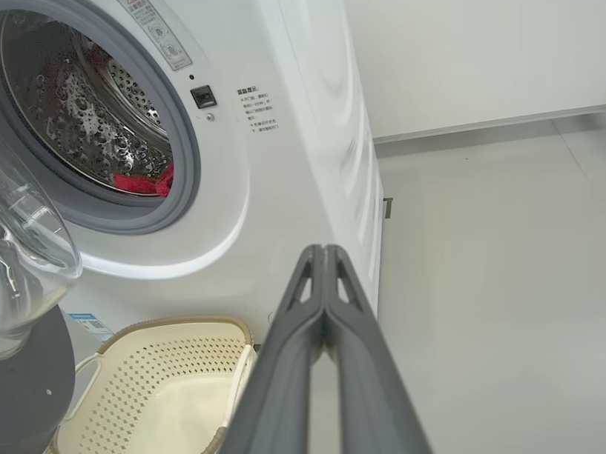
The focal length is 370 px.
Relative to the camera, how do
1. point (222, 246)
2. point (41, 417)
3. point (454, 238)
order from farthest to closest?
point (454, 238), point (222, 246), point (41, 417)

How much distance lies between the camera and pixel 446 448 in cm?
45.9

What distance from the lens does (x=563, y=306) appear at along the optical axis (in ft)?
1.819

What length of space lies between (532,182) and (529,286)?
0.957 feet

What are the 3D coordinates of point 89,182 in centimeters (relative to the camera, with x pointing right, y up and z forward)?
(-31.8, 6.6, 54.4)

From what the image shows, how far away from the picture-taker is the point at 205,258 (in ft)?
1.694

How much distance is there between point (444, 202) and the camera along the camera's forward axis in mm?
813

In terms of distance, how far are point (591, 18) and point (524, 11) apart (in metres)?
0.132

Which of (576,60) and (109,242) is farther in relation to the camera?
(576,60)

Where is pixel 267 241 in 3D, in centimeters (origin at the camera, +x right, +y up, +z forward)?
(-4.4, -1.8, 45.6)

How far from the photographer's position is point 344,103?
1.728ft

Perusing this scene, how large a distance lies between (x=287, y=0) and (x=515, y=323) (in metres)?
0.544

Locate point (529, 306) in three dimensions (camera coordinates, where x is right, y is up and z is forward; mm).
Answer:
(359, -127, 573)

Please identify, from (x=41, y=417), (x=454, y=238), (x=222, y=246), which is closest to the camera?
(x=41, y=417)

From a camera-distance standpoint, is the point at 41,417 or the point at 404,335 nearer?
the point at 41,417

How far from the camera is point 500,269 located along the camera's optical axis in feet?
2.099

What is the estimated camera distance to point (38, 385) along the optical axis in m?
0.336

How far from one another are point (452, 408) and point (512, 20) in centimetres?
73.8

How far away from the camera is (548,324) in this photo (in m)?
0.542

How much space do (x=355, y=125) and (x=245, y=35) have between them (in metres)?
0.326

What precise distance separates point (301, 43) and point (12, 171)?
31.9 centimetres

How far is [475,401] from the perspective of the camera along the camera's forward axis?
0.492 meters

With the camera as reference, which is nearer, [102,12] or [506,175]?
[102,12]
